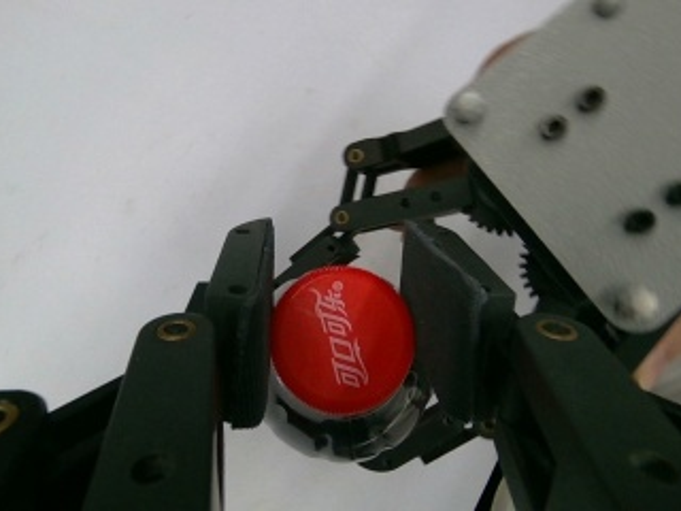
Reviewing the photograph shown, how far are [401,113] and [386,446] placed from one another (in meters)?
0.257

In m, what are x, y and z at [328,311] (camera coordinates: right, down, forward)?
(-0.003, 0.012, 0.099)

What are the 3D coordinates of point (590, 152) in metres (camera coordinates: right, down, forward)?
(0.051, -0.021, 0.098)

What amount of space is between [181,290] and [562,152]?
242 mm

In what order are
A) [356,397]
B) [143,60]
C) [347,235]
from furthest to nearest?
[143,60]
[347,235]
[356,397]

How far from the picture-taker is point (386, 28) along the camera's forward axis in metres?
0.366

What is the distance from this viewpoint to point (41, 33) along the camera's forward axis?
1.085 feet

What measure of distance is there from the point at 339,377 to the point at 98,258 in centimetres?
24.7

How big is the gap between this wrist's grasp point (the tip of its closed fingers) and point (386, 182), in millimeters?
220

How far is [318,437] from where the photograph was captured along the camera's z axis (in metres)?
0.141

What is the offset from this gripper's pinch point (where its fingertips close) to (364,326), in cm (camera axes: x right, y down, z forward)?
(0.4, 0.8, -1.4)

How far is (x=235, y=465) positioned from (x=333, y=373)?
200 millimetres

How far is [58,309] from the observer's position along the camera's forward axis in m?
0.275

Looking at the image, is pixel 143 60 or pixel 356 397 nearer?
pixel 356 397

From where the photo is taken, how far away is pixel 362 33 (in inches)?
14.27

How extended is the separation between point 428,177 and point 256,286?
0.106m

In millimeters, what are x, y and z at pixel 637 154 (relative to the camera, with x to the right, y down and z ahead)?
(58, -20, 94)

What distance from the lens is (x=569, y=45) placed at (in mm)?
95

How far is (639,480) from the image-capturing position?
52 mm

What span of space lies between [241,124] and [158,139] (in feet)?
0.195

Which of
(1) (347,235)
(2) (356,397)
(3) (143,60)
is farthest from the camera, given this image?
(3) (143,60)

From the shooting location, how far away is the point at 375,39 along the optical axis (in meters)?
0.362

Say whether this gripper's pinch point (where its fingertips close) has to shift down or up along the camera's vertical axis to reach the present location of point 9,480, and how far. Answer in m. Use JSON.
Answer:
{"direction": "down", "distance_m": 0.018}

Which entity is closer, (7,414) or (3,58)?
(7,414)

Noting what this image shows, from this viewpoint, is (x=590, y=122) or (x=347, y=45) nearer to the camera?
(x=590, y=122)

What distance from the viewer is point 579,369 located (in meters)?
0.068

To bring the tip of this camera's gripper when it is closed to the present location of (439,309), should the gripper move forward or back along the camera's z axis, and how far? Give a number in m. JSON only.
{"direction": "back", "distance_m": 0.020}
